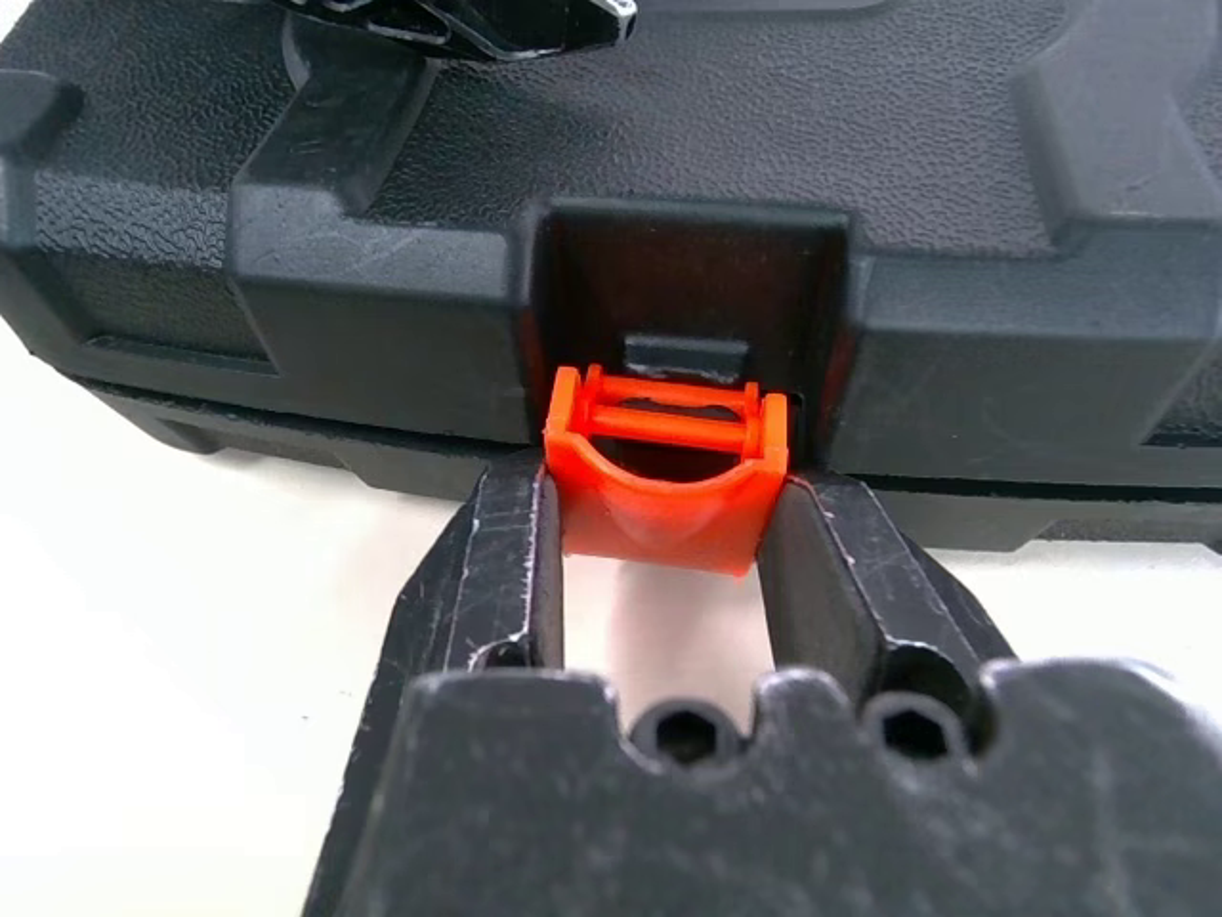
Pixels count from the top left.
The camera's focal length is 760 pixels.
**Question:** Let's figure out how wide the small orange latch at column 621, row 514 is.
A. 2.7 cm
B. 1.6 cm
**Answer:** A

